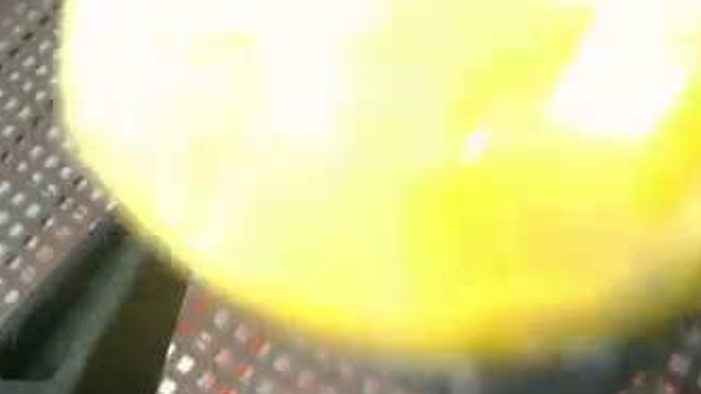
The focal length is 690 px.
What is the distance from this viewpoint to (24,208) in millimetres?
335

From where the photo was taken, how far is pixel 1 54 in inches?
14.40

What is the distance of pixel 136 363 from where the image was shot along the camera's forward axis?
0.099m

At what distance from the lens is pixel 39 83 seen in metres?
0.355

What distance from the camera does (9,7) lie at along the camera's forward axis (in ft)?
1.231

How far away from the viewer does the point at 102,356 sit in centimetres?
9.0

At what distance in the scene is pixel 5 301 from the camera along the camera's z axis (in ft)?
1.062

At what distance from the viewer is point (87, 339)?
3.47 inches

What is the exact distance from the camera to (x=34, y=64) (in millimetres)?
363
